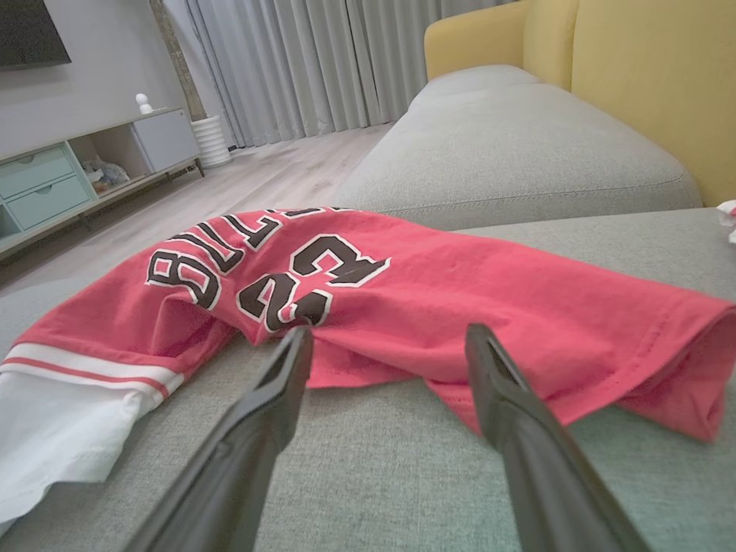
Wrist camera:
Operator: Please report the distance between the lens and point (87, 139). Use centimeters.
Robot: Around 240.1 cm.
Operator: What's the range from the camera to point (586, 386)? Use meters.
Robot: It's 0.138 m away.
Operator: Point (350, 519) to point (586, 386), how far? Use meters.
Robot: They're about 0.103 m apart.
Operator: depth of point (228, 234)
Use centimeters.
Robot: Around 25.5 cm.
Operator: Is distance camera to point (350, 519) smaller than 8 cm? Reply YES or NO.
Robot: NO
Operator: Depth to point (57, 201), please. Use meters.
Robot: The camera is 1.915 m from point (57, 201).
